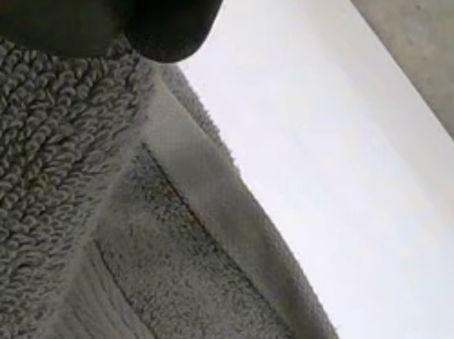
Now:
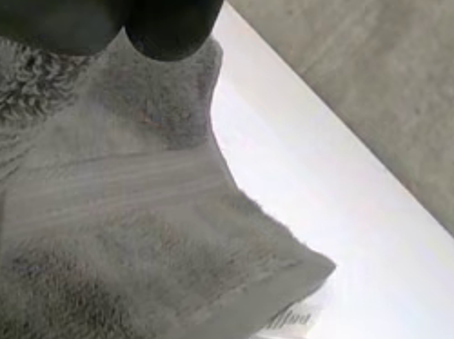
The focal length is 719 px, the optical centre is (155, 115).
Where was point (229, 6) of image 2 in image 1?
[406, 78]
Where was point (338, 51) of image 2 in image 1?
out of view
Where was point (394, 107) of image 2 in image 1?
out of view
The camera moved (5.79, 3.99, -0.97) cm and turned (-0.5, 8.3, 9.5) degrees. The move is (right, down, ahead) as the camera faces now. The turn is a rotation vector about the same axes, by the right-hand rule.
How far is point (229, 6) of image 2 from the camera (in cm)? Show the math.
In image 1: (406, 78)
Lens distortion: small
Without the rotation = (406, 78) rotated by (0.5, -8.3, -9.5) degrees = (285, 42)
Parallax in x = 285 - 229 = 56 px
Pixels from centre = 285 - 155 = 130 px
Depth = (focal length * move right - pixels from centre * move ahead) / parallax = (719 * 5.79 - 130 * (-0.97)) / 56 = (4163.01 - (-126.1)) / 56 = 4289.11 / 56 = 76.6 cm
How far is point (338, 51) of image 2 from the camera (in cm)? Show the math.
In image 1: out of view, so can't triangulate
Depth by eye: about 68.6 cm
